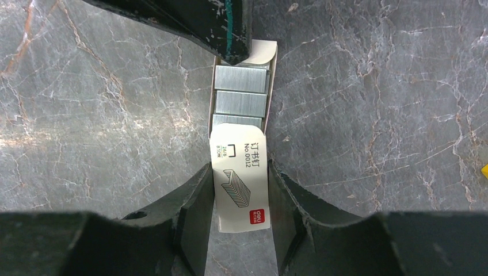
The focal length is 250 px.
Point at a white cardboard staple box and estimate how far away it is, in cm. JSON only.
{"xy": [240, 190], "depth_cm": 13.7}
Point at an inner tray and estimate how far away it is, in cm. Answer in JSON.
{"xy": [241, 86], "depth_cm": 13.1}
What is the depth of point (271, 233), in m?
0.165
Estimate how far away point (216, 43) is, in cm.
11.1
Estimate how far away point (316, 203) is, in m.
0.085
